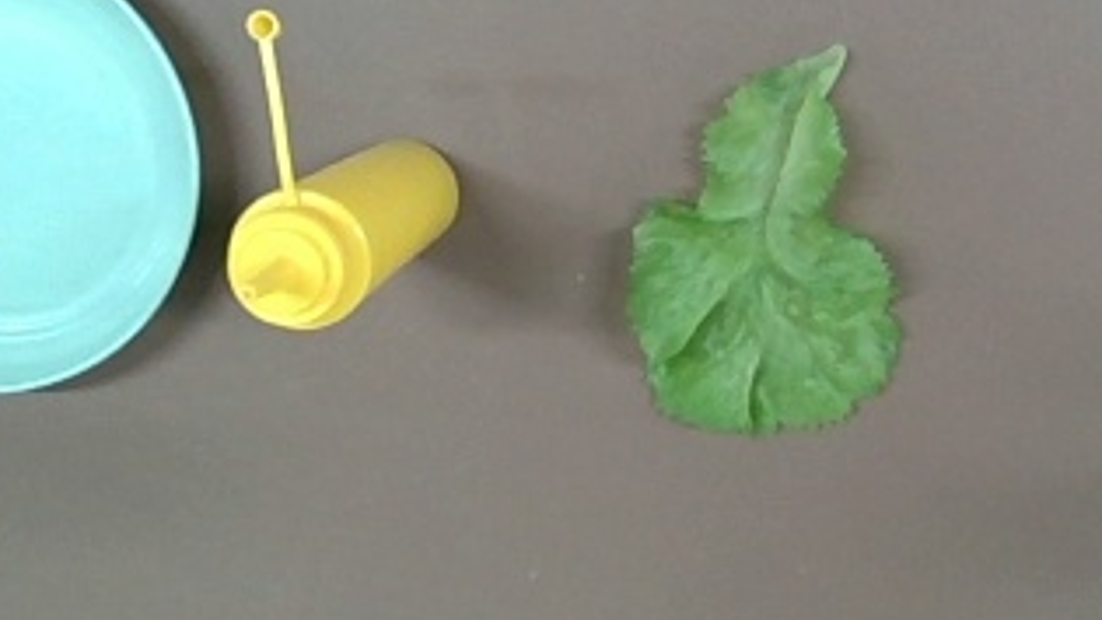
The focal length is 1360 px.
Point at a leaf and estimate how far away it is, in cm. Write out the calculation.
Pixel: (760, 320)
Edges: (722, 113), (789, 429)
Size in the image = √((789 − 722)² + (429 − 113)²) = 323 px
Real size ≈ 14.1 cm
Depth = focal length × real size ÷ size in the image = 1360 × 14.1 ÷ 323 = 59.4 cm
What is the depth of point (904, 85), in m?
0.57
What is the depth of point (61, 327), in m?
0.58
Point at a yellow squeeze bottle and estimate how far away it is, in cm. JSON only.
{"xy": [320, 243], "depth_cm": 43.6}
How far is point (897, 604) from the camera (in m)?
0.61
